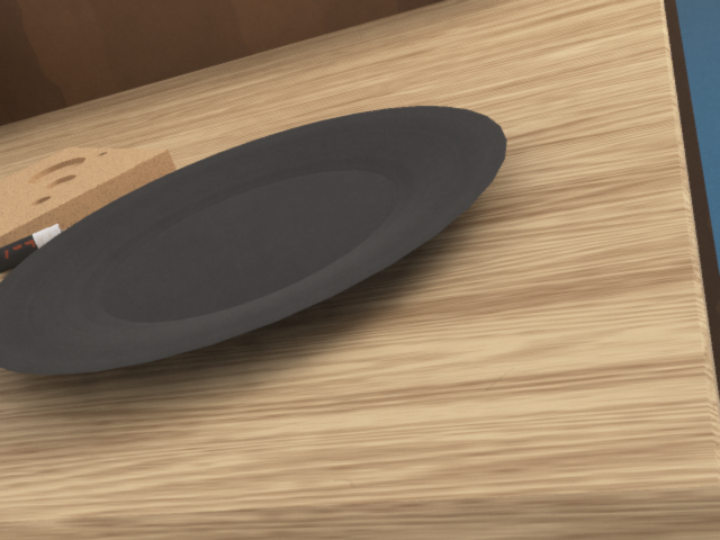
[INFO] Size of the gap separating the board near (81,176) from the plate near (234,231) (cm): 6.4
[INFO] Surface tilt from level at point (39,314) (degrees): 13
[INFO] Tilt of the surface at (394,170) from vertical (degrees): 73
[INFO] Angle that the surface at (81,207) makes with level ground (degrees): 90
